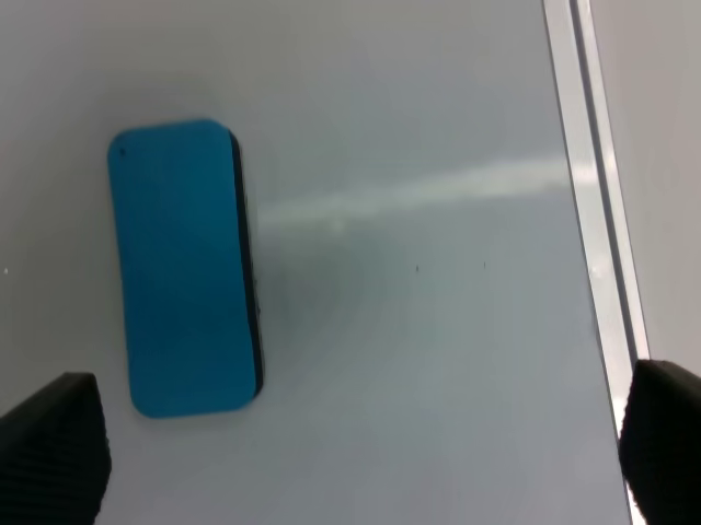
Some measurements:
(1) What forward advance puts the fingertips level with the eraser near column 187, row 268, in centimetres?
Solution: About 13.9 centimetres, forward only.
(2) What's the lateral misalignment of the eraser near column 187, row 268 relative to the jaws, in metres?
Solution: 0.067 metres to the left or so.
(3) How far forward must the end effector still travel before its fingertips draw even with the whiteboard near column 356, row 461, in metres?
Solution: The whiteboard near column 356, row 461 is 0.105 metres ahead.
